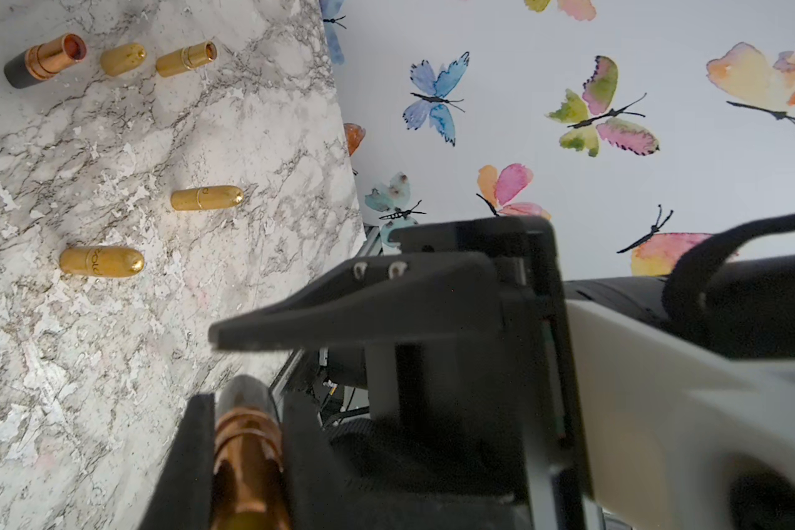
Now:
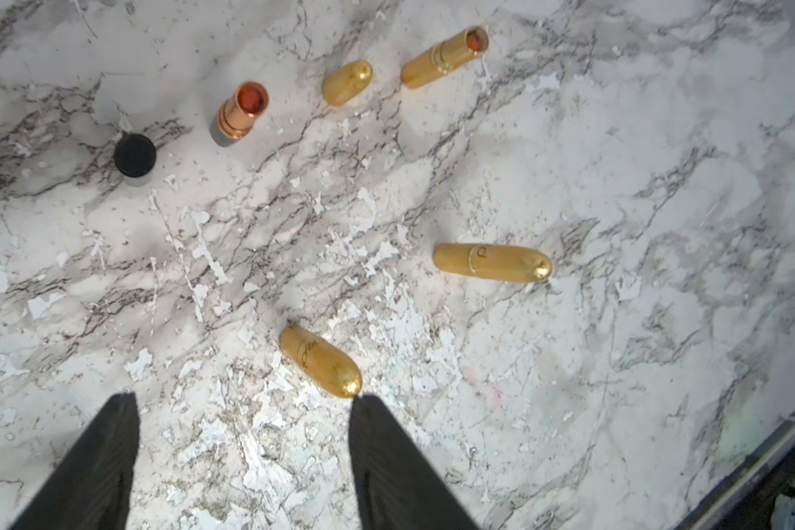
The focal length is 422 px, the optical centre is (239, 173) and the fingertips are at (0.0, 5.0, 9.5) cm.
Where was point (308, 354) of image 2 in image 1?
[97, 255]
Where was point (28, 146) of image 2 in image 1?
out of view
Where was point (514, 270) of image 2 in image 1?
[224, 199]
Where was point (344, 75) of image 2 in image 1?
[123, 52]
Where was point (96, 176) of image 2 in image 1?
out of view
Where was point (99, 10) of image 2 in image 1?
out of view
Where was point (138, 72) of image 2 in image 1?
out of view
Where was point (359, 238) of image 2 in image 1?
[123, 181]
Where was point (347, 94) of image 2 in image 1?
[122, 68]
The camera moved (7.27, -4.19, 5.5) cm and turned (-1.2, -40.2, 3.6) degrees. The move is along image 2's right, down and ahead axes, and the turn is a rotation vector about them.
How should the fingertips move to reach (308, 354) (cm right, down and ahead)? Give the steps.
Same point in image 1: (97, 255)
Lens distortion: small
Corrected for the turn = (97, 255) rotated by (1.2, 40.2, -3.6) degrees = (411, 246)
Parallax in y = 246 - 354 = -108 px
Pixels from centre = 246 - 173 = 73 px
Depth = (focal length · move down - pixels from centre · move ahead) / parallax = (422 · (-4.19) - 73 · 5.5) / (-108) = (-1768.18 - 401.5) / (-108) = -2169.68 / (-108) = 20.1 cm
Right of the camera ≈ 3.3 cm
Down from the camera ≈ 8.1 cm
From the fingertips = (right, down, depth) - fingertips = (3.3, 8.1, 20.1) - (0.0, 5.0, 9.5) = (3.3, 3.1, 10.6) cm
Would the fingertips close on that exact spot? no
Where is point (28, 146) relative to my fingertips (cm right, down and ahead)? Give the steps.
Same point in image 1: out of view, so can't triangulate
Estimated depth ≈ 22.8 cm
Right of the camera = (x - centre x) · depth / focal length = (28 - 239) · 22.8 / 422 = -11.4 cm
Down from the camera = (y - centre y) · depth / focal length = (146 - 173) · 22.8 / 422 = -1.5 cm
From the fingertips = (right, down, depth) - fingertips = (-11.4, -1.5, 22.8) - (0.0, 5.0, 9.5) = (-11.4, -6.5, 13.3) cm
Would the fingertips close on that exact spot? no
